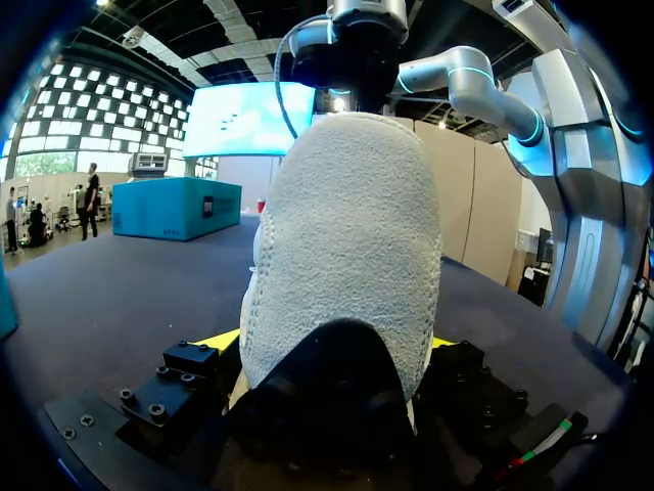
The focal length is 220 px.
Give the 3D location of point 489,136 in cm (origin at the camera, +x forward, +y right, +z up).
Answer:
(337.3, 380.3, 262.8)

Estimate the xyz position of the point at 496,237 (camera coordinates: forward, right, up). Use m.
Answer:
(2.058, 2.113, 0.157)

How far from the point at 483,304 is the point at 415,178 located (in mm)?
268

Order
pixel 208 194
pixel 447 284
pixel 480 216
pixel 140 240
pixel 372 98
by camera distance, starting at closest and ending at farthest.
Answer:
pixel 372 98 → pixel 447 284 → pixel 140 240 → pixel 208 194 → pixel 480 216

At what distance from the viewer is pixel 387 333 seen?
5.6 cm

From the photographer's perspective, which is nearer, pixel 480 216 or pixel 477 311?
pixel 477 311

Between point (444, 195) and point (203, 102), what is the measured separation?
8.168 feet

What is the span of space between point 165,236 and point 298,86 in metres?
1.554

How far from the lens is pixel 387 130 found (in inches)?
2.48

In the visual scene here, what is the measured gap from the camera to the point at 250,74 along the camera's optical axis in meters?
3.326

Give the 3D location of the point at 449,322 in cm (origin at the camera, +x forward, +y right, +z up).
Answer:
(18.6, 12.6, -7.3)

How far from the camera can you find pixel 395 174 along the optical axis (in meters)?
0.062

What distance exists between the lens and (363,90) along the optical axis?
189 millimetres

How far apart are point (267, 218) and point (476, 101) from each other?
0.528 meters

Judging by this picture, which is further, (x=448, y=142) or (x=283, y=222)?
(x=448, y=142)

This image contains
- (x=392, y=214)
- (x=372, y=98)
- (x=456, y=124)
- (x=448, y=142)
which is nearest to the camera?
(x=392, y=214)

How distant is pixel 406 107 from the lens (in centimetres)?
396.8

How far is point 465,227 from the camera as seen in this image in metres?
2.103

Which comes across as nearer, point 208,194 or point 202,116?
point 208,194

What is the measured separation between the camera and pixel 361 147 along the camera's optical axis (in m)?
0.062

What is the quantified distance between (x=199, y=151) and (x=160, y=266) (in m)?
1.539

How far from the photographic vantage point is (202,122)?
1291 mm

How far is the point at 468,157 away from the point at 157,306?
2.730m
